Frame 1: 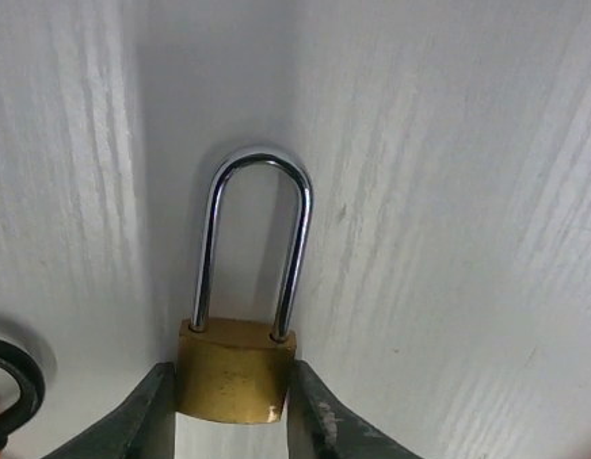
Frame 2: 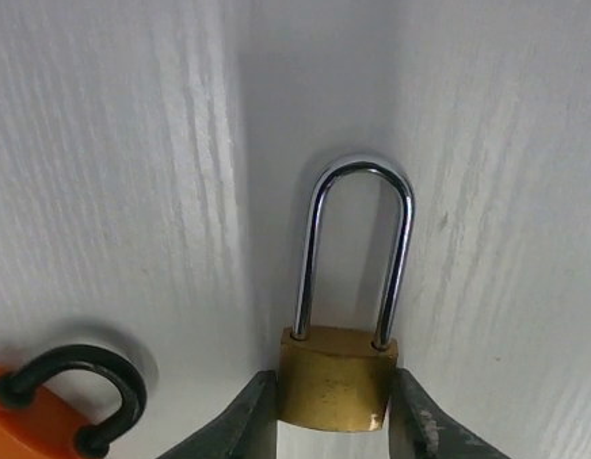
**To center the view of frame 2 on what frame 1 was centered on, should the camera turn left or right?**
Right.

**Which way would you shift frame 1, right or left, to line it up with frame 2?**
Right.

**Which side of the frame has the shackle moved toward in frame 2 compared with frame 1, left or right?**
Right.

